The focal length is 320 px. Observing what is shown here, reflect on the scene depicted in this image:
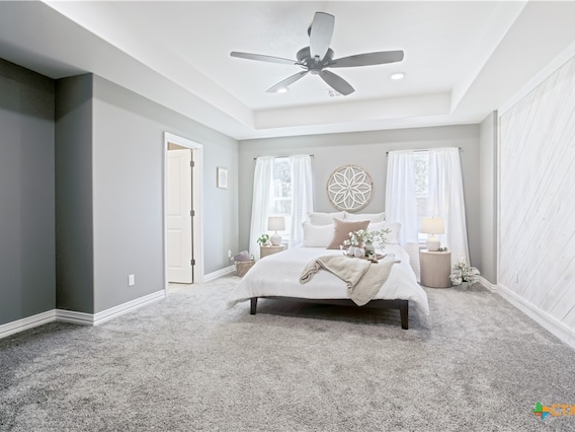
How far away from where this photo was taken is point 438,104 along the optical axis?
180 inches

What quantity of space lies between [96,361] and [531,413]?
282 centimetres

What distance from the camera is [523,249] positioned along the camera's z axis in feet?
11.4

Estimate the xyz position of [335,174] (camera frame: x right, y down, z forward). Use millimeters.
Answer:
(847, -719, 5623)

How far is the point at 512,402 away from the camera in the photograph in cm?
181

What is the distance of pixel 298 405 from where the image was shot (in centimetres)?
183

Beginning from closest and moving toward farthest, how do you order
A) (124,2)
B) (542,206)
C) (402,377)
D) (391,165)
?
(402,377) → (124,2) → (542,206) → (391,165)

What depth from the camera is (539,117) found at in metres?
3.15

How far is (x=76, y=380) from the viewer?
214cm

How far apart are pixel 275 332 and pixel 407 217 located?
321 centimetres

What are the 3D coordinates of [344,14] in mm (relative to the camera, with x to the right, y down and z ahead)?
(487, -1704, 2718)

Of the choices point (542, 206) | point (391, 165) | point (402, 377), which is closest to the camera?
point (402, 377)

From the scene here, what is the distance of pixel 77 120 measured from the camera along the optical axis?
3261 mm

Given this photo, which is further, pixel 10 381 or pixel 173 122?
pixel 173 122

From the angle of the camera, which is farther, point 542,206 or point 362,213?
point 362,213

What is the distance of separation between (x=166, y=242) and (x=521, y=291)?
4.26 metres

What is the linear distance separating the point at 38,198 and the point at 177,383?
2.45 m

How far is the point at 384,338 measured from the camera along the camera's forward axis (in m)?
2.76

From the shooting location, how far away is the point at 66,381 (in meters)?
2.13

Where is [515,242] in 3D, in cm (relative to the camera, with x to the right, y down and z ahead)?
(266, 31, 369)

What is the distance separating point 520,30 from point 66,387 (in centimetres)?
404

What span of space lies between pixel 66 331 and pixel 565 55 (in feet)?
16.6

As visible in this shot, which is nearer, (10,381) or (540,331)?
(10,381)
